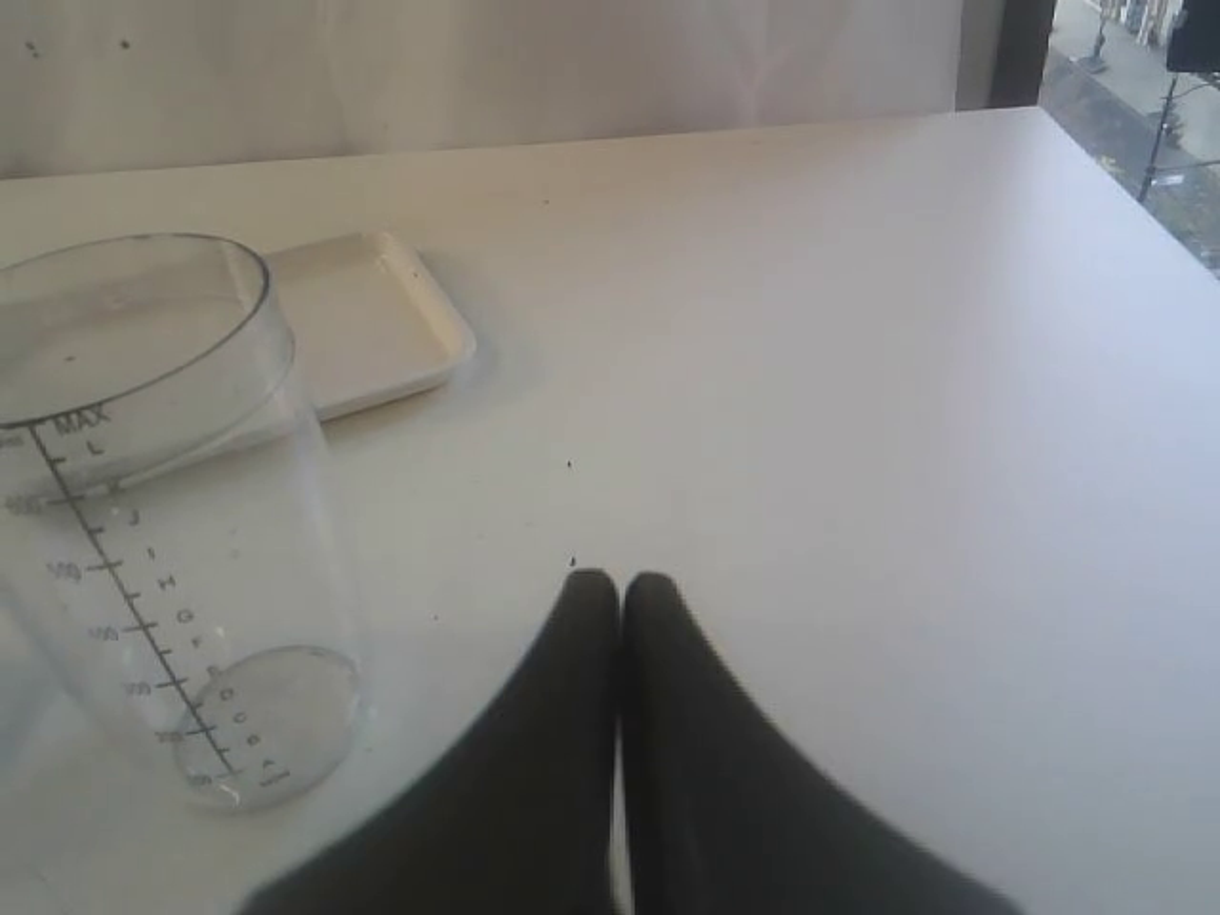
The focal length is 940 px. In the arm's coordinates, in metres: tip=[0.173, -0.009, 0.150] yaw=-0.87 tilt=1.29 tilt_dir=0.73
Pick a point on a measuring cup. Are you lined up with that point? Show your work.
Measuring cup: at (176, 576)
Where the gripper would land, going straight down: below the picture
Error right in the picture ≈ -0.104 m
Error up in the picture ≈ 0.075 m
Picture right, in the arm's axes = (cos(yaw), sin(yaw)) = (cos(-0.87), sin(-0.87)) = (0.645, -0.764)
Picture up, in the arm's axes = (-sin(yaw), cos(yaw)) = (0.764, 0.645)
Move = error right * picture right + error up * picture up = -0.104 * (0.645, -0.764) + 0.075 * (0.764, 0.645) = (-0.010, 0.128) m
Goal = tip + move = (0.173, -0.009) + (-0.010, 0.128) = (0.163, 0.119) m
Length of the move = sqrt((-0.010)^2 + 0.128^2) = 0.128 m
Lined up (within 0.02 m)? 0.128 >= 0.02, so no
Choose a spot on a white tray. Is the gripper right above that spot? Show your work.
White tray: at (384, 334)
Where the gripper would land, going straight down: below the picture
Error right in the picture ≈ -0.136 m
Error up in the picture ≈ 0.357 m
Picture right, in the arm's axes = (cos(yaw), sin(yaw)) = (cos(-0.87), sin(-0.87)) = (0.645, -0.764)
Picture up, in the arm's axes = (-sin(yaw), cos(yaw)) = (0.764, 0.645)
Move = error right * picture right + error up * picture up = -0.136 * (0.645, -0.764) + 0.357 * (0.764, 0.645) = (0.185, 0.334) m
Goal = tip + move = (0.173, -0.009) + (0.185, 0.334) = (0.358, 0.325) m
Length of the move = sqrt(0.185^2 + 0.334^2) = 0.382 m
Lined up (within 0.02 m)? 0.382 >= 0.02, so no
